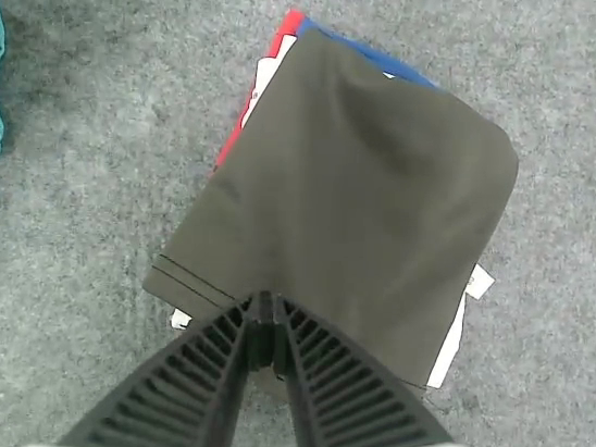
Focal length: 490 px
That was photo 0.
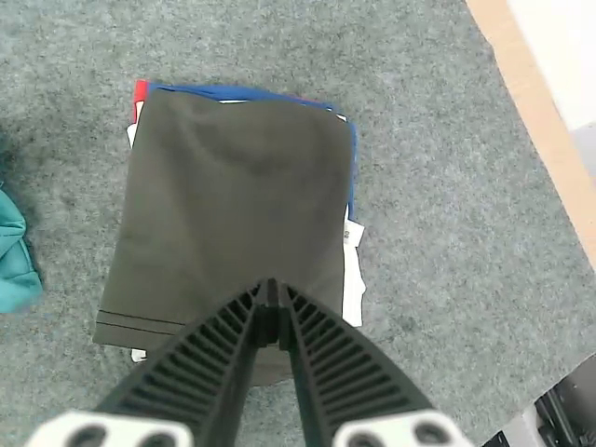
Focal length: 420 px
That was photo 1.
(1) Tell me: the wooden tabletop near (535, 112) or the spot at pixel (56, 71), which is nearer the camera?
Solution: the spot at pixel (56, 71)
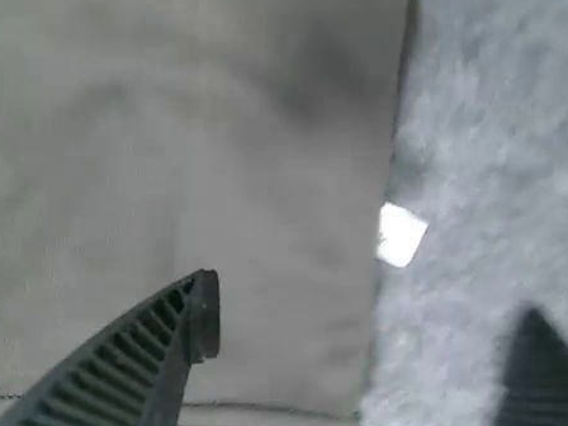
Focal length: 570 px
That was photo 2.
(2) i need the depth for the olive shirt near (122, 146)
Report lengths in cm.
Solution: 18.5 cm
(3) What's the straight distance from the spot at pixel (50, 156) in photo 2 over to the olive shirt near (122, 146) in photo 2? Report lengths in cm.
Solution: 2.5 cm
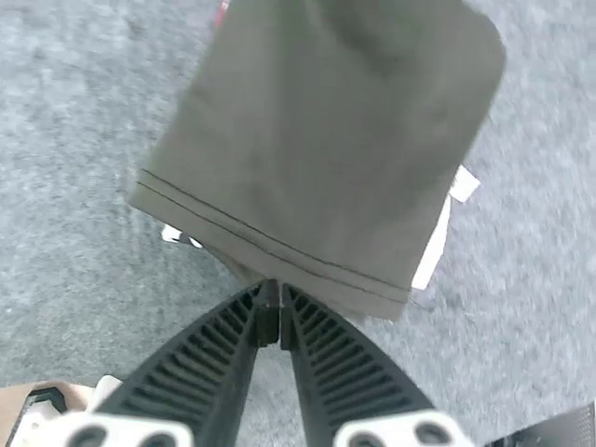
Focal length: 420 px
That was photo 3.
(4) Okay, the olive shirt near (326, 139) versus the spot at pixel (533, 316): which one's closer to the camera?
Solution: the olive shirt near (326, 139)
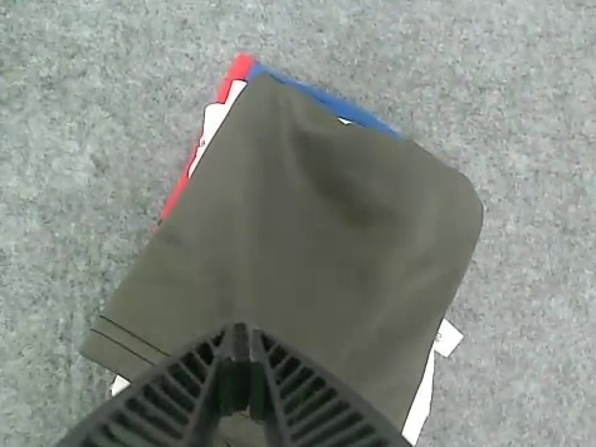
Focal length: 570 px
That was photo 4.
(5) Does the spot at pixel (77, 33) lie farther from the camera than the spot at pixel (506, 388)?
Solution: no
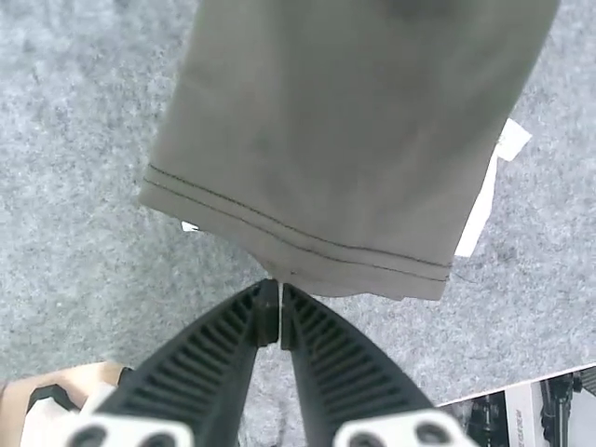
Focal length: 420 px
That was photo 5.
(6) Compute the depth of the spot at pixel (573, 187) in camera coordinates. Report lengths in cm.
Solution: 27.7 cm
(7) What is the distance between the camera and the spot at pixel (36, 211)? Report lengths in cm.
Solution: 23.7 cm
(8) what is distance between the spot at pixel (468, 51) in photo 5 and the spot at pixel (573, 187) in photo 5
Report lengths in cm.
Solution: 13.1 cm
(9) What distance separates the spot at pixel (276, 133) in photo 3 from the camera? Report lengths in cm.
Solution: 20.9 cm
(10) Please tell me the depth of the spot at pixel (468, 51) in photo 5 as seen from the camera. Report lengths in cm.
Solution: 21.0 cm
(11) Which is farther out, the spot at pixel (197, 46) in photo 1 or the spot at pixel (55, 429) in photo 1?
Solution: the spot at pixel (197, 46) in photo 1
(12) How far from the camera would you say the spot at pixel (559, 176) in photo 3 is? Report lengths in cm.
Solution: 32.9 cm
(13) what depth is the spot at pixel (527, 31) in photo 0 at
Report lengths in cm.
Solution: 36.4 cm
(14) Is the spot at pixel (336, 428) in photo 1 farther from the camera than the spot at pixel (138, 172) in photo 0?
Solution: no
